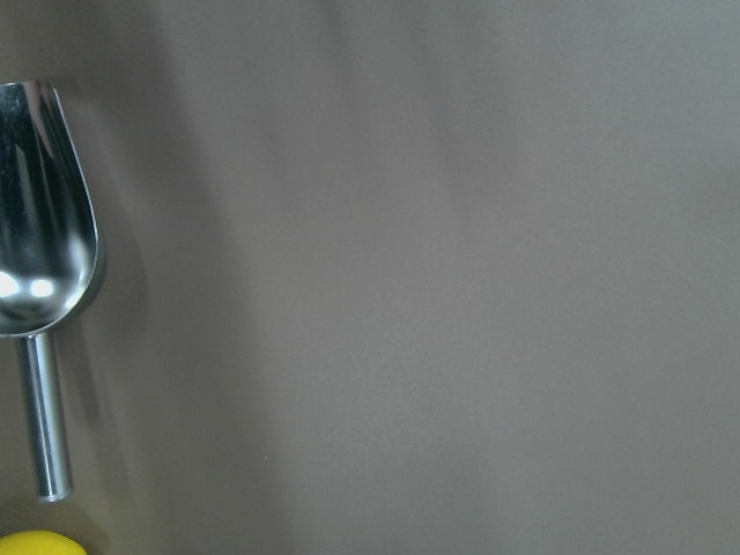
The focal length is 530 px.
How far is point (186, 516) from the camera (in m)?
0.363
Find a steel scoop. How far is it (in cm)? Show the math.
Location: (50, 242)
Edge pixels: (51, 87), (51, 501)
Span in the image = 501 - 87 = 414 px
True span ≈ 23.6 cm
Distance from the camera = focal length · true span / span in the image = 530 · 23.6 / 414 = 30.2 cm
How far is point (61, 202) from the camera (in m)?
0.309
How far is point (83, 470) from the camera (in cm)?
35.7
